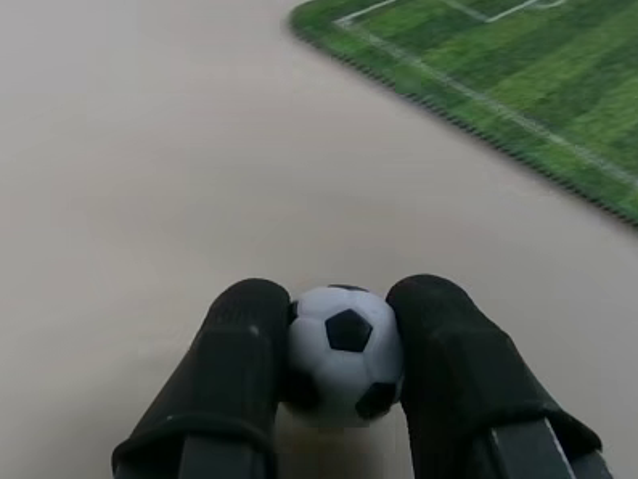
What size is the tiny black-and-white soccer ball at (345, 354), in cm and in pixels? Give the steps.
Actual size ≈ 2.0 cm
Edge pixels: (339, 426), (351, 288)
Size in pixels = √((351 - 339)² + (426 - 288)²) = 139 px
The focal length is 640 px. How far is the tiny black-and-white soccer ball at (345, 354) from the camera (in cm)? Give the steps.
Distance from the camera = focal length · actual size / size in pixels = 640 · 2.0 / 139 = 9.2 cm
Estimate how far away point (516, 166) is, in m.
0.169
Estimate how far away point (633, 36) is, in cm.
22.3
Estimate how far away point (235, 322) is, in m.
0.081
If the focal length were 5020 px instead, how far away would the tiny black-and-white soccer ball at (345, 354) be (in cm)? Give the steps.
Distance from the camera = focal length · actual size / size in pixels = 5020 · 2.0 / 139 = 72.2 cm
